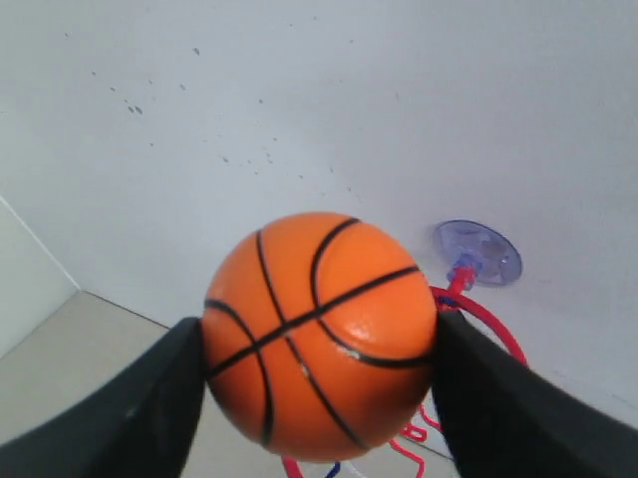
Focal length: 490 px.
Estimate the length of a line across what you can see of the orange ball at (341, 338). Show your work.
Actual size ≈ 5.2 cm
Opposite edges: (202, 324), (432, 348)
Size in pixels = sqrt((432 - 202)^2 + (348 - 324)^2) = 231 px
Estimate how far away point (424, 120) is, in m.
0.18
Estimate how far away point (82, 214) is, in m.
0.51
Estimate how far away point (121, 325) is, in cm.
68.0
